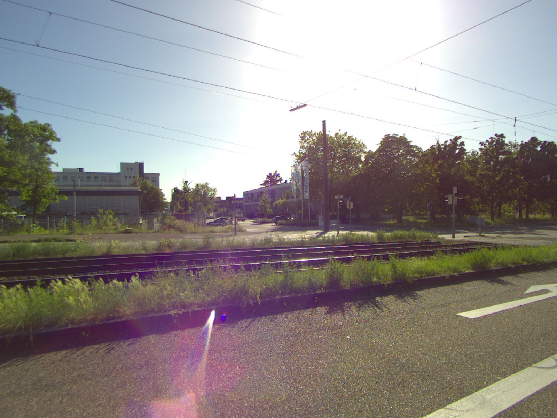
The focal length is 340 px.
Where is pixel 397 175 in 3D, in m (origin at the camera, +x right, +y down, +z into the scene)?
(15.92, -4.41, 47.29)

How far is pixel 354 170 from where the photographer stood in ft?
199

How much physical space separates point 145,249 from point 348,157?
54.3m

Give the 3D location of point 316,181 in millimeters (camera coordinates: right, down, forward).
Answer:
(6542, -4632, 60358)

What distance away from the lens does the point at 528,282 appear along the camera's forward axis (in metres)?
7.53

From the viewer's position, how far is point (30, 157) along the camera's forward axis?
22.6 metres

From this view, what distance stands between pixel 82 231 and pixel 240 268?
17.1 metres

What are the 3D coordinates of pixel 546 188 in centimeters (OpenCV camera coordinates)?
(4701, -349, 6315)

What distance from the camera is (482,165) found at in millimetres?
54739

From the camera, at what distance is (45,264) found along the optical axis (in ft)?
30.4

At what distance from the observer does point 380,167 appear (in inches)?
1966

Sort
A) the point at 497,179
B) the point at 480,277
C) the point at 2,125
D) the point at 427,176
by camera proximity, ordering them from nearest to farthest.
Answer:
1. the point at 480,277
2. the point at 2,125
3. the point at 427,176
4. the point at 497,179

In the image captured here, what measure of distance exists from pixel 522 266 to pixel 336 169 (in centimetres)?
5204

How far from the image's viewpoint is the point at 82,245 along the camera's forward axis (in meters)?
11.1

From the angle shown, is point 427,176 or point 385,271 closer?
point 385,271

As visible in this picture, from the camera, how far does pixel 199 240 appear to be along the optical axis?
13649 mm

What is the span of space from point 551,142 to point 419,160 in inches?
1183

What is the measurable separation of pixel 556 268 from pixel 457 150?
41681mm

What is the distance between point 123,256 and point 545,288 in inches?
419

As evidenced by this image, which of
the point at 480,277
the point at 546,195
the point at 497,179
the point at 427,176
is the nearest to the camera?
the point at 480,277

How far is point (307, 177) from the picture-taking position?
68.8m

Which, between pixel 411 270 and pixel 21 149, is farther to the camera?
pixel 21 149

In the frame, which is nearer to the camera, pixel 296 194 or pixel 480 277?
pixel 480 277
